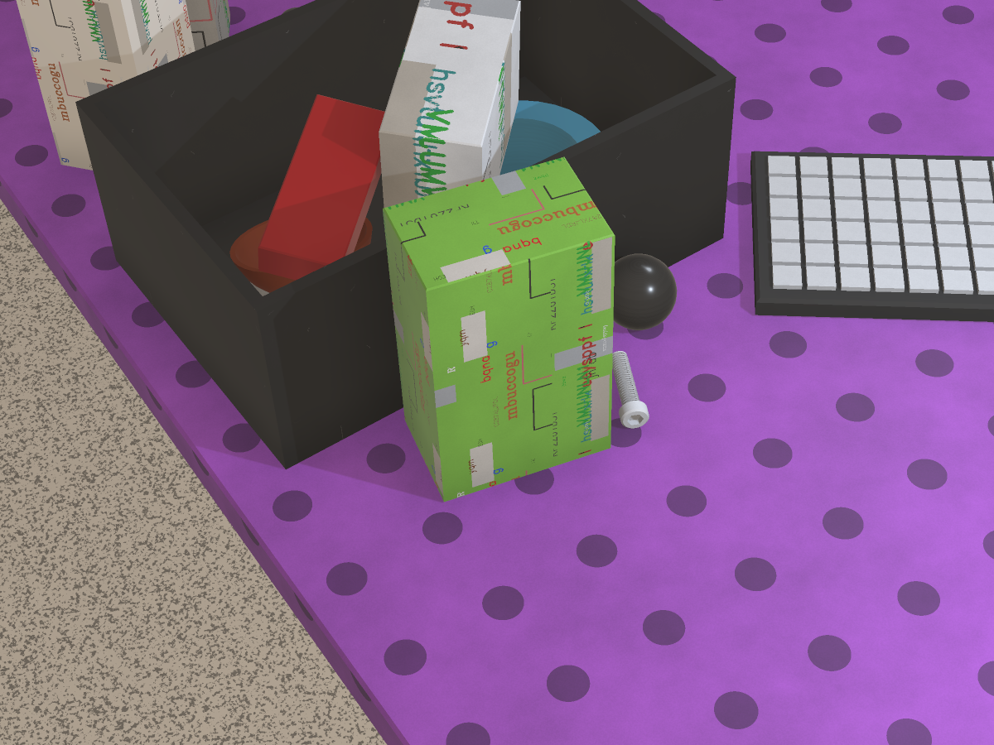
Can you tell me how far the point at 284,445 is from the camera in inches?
37.92

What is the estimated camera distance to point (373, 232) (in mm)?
1095

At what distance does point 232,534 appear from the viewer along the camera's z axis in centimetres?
183.7

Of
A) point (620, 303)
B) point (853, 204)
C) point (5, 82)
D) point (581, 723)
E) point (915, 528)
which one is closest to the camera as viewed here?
point (581, 723)

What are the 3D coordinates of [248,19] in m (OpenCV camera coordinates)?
(-0.169, -0.240, 1.247)

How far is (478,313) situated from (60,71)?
14.50 inches

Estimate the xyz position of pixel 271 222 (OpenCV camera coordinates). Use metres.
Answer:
(-0.118, -0.078, 0.958)

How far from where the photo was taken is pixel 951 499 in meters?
0.948

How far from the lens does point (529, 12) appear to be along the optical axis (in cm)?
114.6

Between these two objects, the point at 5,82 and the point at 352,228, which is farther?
the point at 5,82

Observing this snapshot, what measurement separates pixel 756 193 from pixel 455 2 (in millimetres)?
217

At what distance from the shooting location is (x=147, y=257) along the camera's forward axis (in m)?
1.024

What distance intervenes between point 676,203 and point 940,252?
0.155m

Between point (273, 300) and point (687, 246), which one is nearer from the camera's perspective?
point (273, 300)

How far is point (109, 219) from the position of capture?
1058 millimetres

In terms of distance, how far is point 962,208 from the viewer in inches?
42.38
